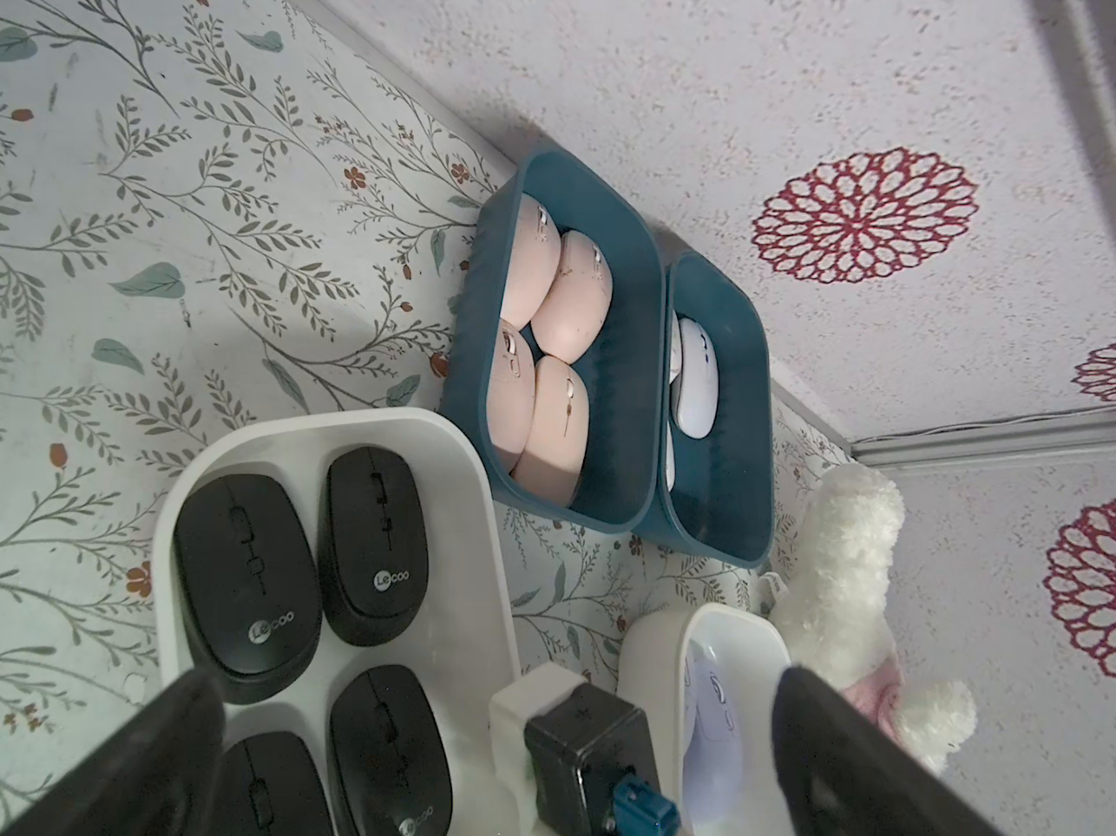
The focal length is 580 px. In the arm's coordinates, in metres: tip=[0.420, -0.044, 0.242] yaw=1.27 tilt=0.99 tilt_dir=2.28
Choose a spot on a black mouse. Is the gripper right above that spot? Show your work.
Black mouse: at (243, 548)
Where the gripper would land: (200, 618)
Gap right in the picture ≈ 0.014 m
Gap up in the picture ≈ 0.028 m
Picture right, in the arm's axes = (cos(yaw), sin(yaw)) = (cos(1.27), sin(1.27)) = (0.296, 0.955)
Picture up, in the arm's axes = (-sin(yaw), cos(yaw)) = (-0.955, 0.296)
Move = gap right × picture right + gap up × picture up = 0.014 × (0.296, 0.955) + 0.028 × (-0.955, 0.296) = (-0.023, 0.022) m
Target = tip + move = (0.420, -0.044) + (-0.023, 0.022) = (0.397, -0.022) m
Length of the move = √((-0.023)² + 0.022²) = 0.032 m
Lined up (within 0.02 m)? 0.032 ≥ 0.02, so no
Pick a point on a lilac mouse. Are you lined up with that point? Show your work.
Lilac mouse: at (712, 779)
Where the gripper would land: (200, 618)
Gap right in the picture ≈ 0.374 m
Gap up in the picture ≈ -0.124 m
Picture right, in the arm's axes = (cos(yaw), sin(yaw)) = (cos(1.27), sin(1.27)) = (0.296, 0.955)
Picture up, in the arm's axes = (-sin(yaw), cos(yaw)) = (-0.955, 0.296)
Move = gap right × picture right + gap up × picture up = 0.374 × (0.296, 0.955) + (-0.124) × (-0.955, 0.296) = (0.229, 0.320) m
Target = tip + move = (0.420, -0.044) + (0.229, 0.320) = (0.649, 0.276) m
Length of the move = √(0.229² + 0.320²) = 0.393 m
Lined up (within 0.02 m)? 0.393 ≥ 0.02, so no
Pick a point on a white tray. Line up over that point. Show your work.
White tray: at (456, 645)
Where the gripper would land: (200, 618)
Gap right in the picture ≈ 0.143 m
Gap up in the picture ≈ -0.020 m
Picture right, in the arm's axes = (cos(yaw), sin(yaw)) = (cos(1.27), sin(1.27)) = (0.296, 0.955)
Picture up, in the arm's axes = (-sin(yaw), cos(yaw)) = (-0.955, 0.296)
Move = gap right × picture right + gap up × picture up = 0.143 × (0.296, 0.955) + (-0.020) × (-0.955, 0.296) = (0.061, 0.131) m
Target = tip + move = (0.420, -0.044) + (0.061, 0.131) = (0.481, 0.087) m
Length of the move = √(0.061² + 0.131²) = 0.145 m
Lined up to begin with (within 0.02 m)? 0.145 ≥ 0.02, so no
